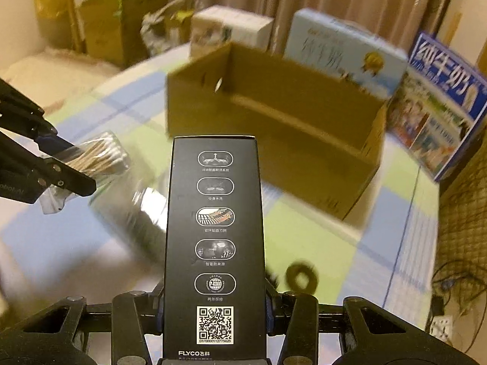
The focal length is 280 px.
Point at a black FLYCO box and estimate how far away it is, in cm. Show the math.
Position in the image: (215, 239)
Endpoints: (166, 248), (263, 248)
Apparent span = 263 - 166 = 97 px
Actual span ≈ 3.9 cm
Depth = focal length * actual span / apparent span = 280 * 3.9 / 97 = 11.3 cm
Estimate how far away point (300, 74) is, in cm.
48.2
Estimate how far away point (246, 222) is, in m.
0.118
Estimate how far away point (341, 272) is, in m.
0.366
